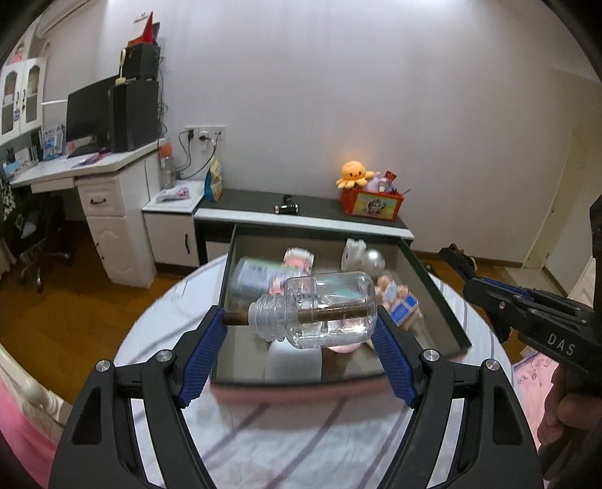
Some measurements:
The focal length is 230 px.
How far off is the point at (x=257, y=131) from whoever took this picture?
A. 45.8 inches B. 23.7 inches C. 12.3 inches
A.

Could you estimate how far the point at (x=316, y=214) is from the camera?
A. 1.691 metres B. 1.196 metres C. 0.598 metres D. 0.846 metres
B.

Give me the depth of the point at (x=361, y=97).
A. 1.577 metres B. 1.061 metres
B.

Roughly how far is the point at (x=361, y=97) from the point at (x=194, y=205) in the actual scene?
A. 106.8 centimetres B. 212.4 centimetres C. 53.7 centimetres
A.

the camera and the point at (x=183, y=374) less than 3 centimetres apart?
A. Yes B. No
B.

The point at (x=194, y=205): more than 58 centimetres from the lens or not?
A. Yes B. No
A.

